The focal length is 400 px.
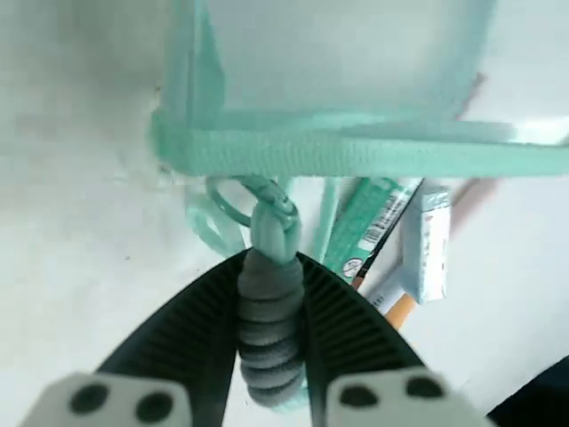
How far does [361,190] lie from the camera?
17.0cm

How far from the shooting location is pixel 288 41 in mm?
123

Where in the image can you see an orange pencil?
(400, 311)

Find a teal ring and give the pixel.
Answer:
(282,204)

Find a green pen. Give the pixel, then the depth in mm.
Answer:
[360, 227], 168 mm

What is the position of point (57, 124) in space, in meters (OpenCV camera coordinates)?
(-0.065, -0.024, 0.111)

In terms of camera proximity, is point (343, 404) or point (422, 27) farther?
point (422, 27)

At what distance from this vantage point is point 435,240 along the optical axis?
197 millimetres

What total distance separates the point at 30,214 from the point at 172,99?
53 millimetres

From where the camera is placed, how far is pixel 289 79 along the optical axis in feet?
0.426

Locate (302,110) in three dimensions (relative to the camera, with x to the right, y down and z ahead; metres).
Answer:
(0.004, -0.035, 0.137)

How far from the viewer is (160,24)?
0.110 m

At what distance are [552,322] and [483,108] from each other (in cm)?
29.0

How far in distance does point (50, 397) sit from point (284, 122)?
0.099 meters

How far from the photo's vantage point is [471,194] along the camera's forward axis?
0.719 ft

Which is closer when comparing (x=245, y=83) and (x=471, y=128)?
(x=245, y=83)

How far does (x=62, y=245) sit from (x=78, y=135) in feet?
0.118

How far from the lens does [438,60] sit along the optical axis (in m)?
0.162

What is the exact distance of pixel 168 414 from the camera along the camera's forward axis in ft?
0.232

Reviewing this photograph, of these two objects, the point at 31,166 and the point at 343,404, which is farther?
the point at 31,166
